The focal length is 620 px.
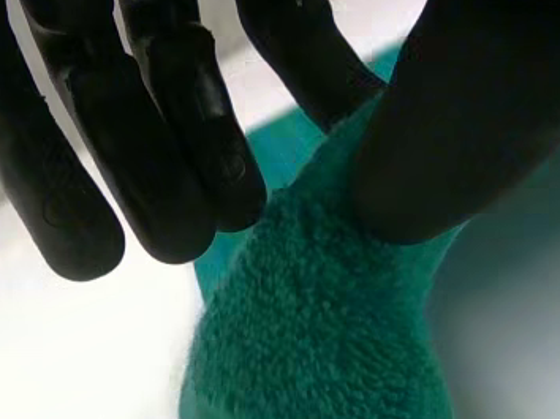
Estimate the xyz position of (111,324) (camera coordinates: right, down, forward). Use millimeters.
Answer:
(-109, 74, 390)

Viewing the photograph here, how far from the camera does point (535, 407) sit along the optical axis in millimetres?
214

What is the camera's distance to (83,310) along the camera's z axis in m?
0.419

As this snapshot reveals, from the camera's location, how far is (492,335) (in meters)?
0.243

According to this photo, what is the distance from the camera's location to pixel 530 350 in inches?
9.11

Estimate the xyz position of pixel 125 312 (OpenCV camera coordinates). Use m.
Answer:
(-0.100, 0.067, 0.394)

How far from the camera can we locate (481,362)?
23.6cm

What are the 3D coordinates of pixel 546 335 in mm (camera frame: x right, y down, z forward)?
(100, 48, 234)

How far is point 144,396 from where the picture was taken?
32.4 cm

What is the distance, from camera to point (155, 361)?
0.342 m

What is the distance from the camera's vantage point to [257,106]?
0.534 m

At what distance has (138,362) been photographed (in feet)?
1.144
